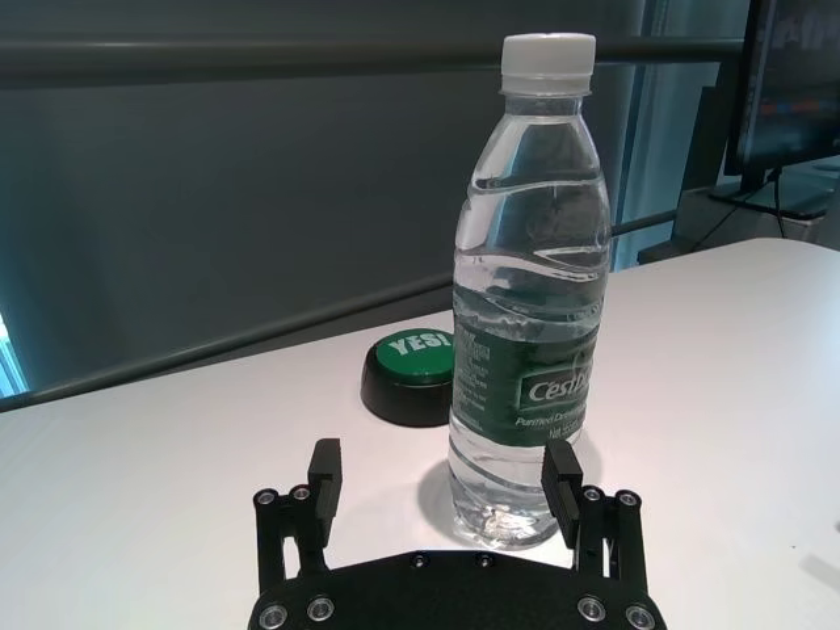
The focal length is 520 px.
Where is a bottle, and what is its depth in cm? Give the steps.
Pixel: (532, 242)
Edges: (455, 287), (603, 293)
Span in pixels = sqrt((603 - 455)^2 + (293 - 287)^2) = 148 px
Actual span ≈ 5.8 cm
Distance = focal length * actual span / span in pixels = 520 * 5.8 / 148 = 20.4 cm
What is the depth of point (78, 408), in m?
0.363
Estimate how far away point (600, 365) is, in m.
0.404
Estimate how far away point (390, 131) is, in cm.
86.6
